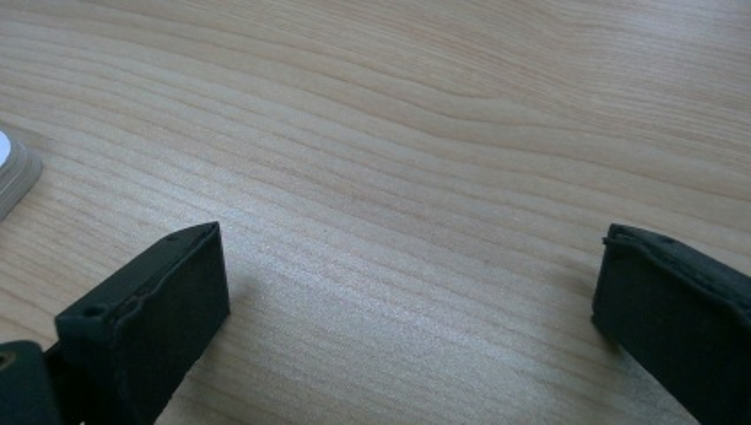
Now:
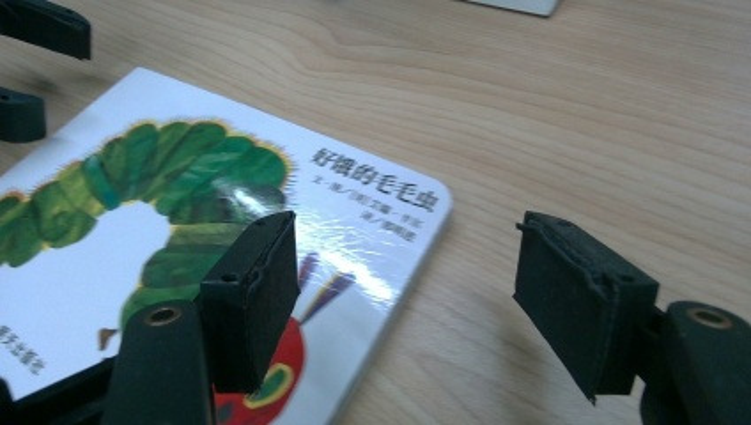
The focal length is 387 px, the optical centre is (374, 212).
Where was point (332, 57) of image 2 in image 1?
out of view
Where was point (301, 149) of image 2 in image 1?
out of view
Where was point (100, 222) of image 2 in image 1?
out of view
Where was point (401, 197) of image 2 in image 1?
out of view
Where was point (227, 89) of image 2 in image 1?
out of view
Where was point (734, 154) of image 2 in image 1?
[365, 80]
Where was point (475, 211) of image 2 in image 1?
[75, 165]
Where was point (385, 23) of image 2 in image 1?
out of view
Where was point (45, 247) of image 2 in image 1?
out of view
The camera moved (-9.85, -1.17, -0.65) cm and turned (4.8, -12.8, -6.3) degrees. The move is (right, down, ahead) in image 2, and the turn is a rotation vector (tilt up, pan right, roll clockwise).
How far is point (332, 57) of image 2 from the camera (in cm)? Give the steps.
In image 1: out of view, so can't triangulate
Depth ~ 20.3 cm
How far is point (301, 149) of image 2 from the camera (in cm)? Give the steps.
In image 1: out of view, so can't triangulate
Depth ~ 15.2 cm
